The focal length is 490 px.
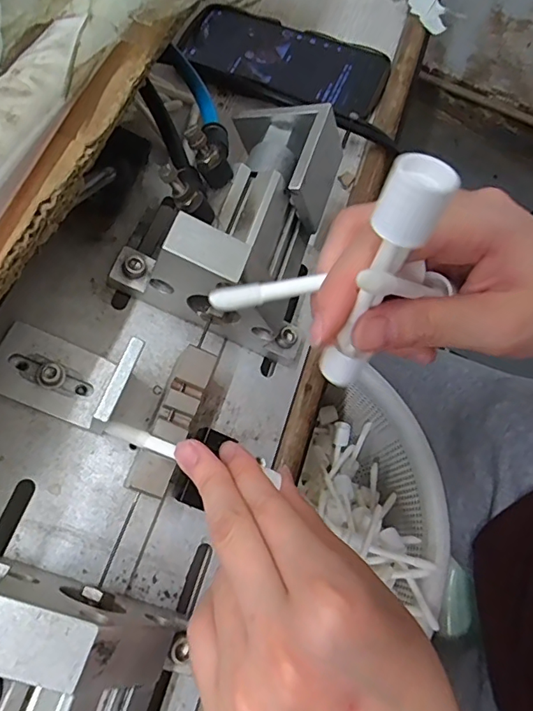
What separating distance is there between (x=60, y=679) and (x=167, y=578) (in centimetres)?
8.3

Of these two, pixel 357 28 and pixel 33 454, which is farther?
pixel 357 28

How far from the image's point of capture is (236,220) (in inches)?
8.95

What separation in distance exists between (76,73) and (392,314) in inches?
5.88

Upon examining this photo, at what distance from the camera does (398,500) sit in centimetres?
49.5

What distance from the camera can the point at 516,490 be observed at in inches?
15.80

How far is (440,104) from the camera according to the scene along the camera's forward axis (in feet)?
4.66

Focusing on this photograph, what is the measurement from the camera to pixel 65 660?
15.7cm

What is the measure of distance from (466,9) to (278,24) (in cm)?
118.7

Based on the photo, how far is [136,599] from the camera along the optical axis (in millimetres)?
229

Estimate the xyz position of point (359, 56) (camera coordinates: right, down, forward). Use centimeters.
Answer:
(7.6, -24.5, 39.0)

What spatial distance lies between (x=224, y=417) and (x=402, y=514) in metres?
0.30

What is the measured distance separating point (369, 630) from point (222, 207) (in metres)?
0.18

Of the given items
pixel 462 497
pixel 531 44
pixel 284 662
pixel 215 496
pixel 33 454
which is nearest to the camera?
pixel 284 662

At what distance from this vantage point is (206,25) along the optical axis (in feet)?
1.30

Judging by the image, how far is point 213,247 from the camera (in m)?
0.21

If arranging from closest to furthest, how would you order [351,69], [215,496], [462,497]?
[215,496] → [351,69] → [462,497]

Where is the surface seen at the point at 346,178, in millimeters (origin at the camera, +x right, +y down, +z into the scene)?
(59, -132, 359)

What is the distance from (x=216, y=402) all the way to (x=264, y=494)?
81 millimetres

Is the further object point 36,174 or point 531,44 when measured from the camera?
point 531,44

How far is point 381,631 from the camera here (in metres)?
0.15

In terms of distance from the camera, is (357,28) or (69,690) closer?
(69,690)

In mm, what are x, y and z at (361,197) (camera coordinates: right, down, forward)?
(68, -114, 347)
